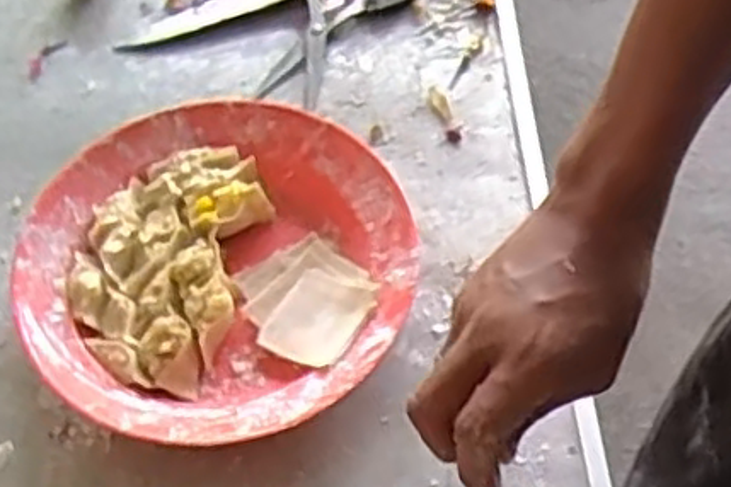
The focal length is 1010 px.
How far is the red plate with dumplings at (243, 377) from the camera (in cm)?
55.2
